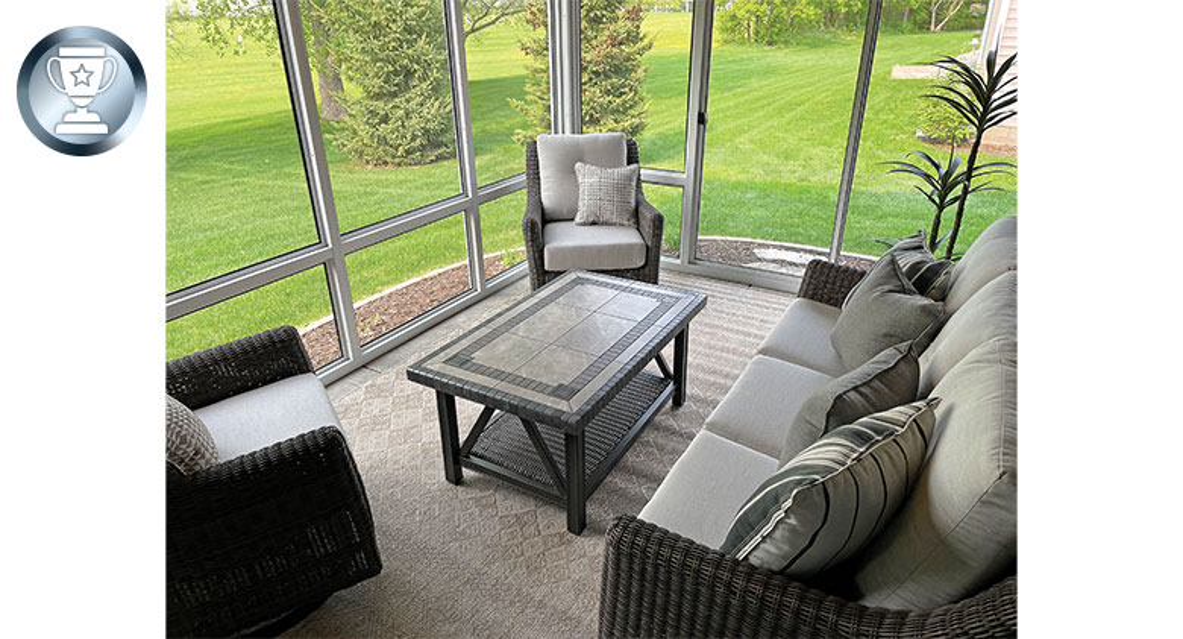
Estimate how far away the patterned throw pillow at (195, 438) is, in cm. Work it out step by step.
Endpoints: (182, 403), (183, 474)
Physical size ≈ 16.4 cm
Apparent size = √((183 − 182)² + (474 − 403)²) = 71 px
Focal length ≈ 630 px
Distance = focal length × physical size / apparent size = 630 × 16.4 / 71 = 145.5 cm
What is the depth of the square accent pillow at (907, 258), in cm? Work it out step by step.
Endpoints: (847, 295), (946, 294)
Physical size ≈ 33.0 cm
Apparent size = √((946 − 847)² + (295 − 294)²) = 99 px
Distance = focal length × physical size / apparent size = 630 × 33.0 / 99 = 210.0 cm
